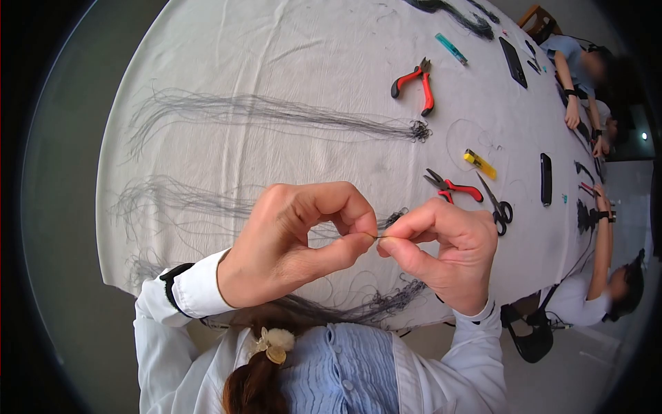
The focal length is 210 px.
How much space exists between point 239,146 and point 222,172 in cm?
3.9

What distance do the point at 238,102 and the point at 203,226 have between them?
0.17m

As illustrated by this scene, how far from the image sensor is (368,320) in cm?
28.5

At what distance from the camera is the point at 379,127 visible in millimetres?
274

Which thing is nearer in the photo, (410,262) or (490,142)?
(410,262)

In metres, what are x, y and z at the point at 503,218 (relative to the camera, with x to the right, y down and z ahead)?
(0.308, 0.019, 0.328)

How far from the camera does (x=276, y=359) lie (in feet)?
0.49

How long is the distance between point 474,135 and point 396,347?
14.14 inches

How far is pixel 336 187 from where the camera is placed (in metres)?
0.12

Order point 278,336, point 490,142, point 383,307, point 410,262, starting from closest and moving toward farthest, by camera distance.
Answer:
point 410,262
point 278,336
point 383,307
point 490,142

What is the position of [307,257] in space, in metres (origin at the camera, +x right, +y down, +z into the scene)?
(-0.021, 0.027, 0.117)

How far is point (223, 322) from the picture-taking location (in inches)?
9.59

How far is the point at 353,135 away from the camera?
269mm

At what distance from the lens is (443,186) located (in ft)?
0.95

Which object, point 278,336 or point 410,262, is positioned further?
point 278,336

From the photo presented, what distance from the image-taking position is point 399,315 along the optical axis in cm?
29.4

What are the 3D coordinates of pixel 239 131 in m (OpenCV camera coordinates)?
(-0.137, -0.101, 0.238)

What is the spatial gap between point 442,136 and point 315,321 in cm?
33.3

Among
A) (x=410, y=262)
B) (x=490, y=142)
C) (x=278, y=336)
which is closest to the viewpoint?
(x=410, y=262)

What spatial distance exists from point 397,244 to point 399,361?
155mm

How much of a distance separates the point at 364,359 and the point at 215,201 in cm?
25.6

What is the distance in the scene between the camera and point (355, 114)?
267mm
